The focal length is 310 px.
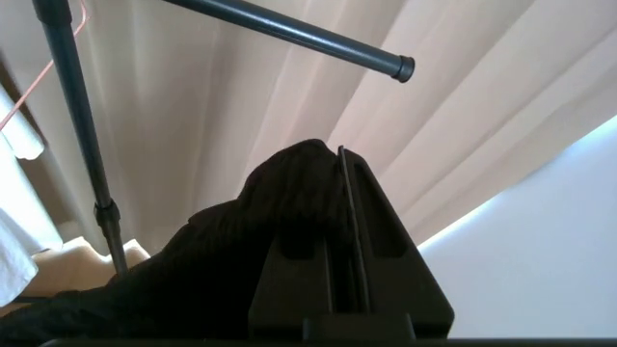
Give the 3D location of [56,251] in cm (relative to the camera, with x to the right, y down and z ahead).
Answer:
(-93.6, 28.9, 115.5)

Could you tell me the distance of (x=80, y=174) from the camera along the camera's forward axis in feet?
2.676

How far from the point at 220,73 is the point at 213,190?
1.379 ft

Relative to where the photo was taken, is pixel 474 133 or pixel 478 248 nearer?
pixel 474 133

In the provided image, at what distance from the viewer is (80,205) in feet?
2.997

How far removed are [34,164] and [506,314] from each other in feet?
4.332

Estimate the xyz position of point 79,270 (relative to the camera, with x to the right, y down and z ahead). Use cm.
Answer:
(-84.3, 35.9, 114.8)

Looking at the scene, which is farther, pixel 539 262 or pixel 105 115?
pixel 539 262

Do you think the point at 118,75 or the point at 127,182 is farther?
the point at 127,182

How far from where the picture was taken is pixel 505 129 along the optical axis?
75.2 cm

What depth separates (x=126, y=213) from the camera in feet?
3.372

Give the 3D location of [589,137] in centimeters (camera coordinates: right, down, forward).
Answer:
(71.1, -9.2, 78.3)

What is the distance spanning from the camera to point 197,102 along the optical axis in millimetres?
672

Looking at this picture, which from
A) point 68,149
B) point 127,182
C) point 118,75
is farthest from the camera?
point 127,182

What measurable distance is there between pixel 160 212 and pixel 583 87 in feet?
3.818

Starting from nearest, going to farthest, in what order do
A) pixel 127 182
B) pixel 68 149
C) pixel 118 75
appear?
pixel 118 75 < pixel 68 149 < pixel 127 182

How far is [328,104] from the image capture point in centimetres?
67.3

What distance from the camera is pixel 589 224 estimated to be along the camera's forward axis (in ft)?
2.479

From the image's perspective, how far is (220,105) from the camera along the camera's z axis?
2.247ft

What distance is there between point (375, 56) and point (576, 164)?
0.815m

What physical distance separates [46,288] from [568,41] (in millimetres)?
1608

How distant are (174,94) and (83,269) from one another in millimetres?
923

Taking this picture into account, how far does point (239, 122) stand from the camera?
0.718 meters
